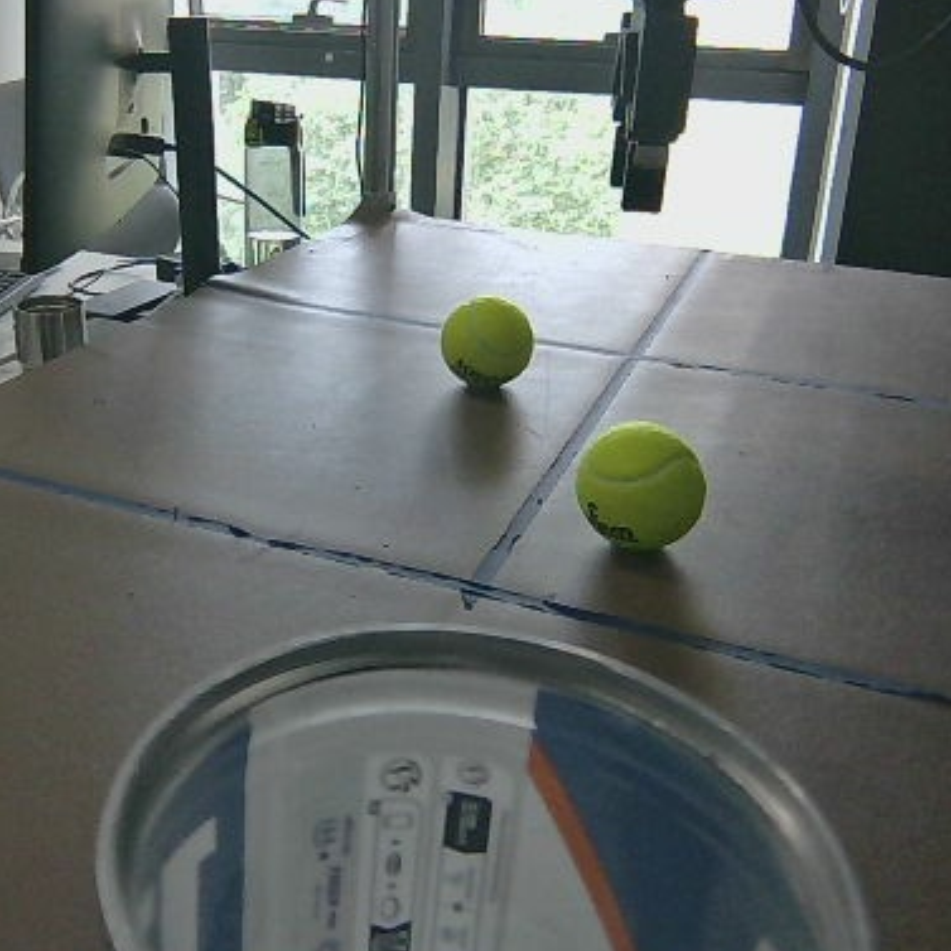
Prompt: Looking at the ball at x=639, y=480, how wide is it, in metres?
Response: approximately 0.064 metres

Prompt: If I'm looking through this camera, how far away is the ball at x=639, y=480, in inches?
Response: approximately 23.7 inches

